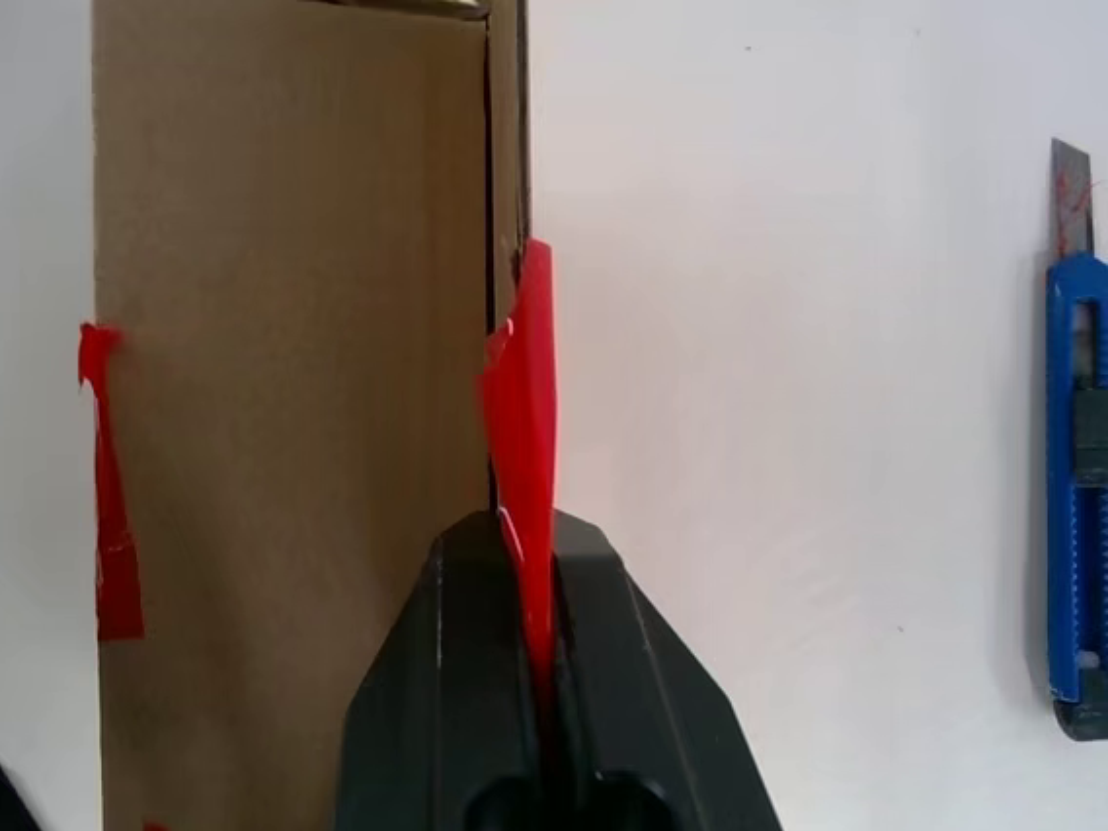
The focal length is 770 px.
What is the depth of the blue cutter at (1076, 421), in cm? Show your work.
Actual size ≈ 15.4 cm
Opposite edges: (1076, 149), (1076, 740)
Size in the image = 740 − 149 = 591 px
Distance from the camera = focal length × actual size / size in the image = 770 × 15.4 / 591 = 20.1 cm
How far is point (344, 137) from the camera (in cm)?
11.2
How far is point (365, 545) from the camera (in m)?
0.109
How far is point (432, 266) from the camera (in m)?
0.112
